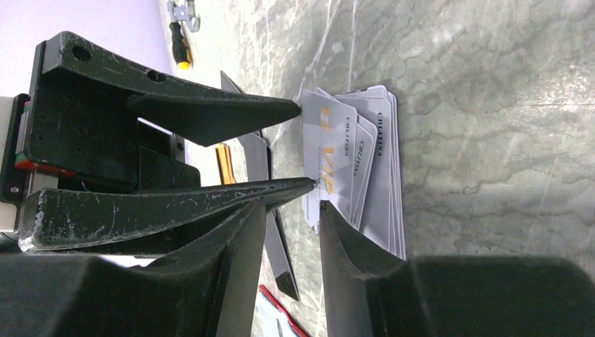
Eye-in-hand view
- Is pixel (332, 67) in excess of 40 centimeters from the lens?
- no
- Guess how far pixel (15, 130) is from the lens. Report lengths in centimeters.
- roughly 12.7 centimeters
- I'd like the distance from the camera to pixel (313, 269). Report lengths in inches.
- roughly 8.7 inches
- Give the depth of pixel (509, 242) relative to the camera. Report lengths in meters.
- roughly 0.090 meters
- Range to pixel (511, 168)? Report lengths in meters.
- roughly 0.086 meters
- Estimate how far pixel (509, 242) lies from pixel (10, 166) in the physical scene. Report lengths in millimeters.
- roughly 184 millimeters
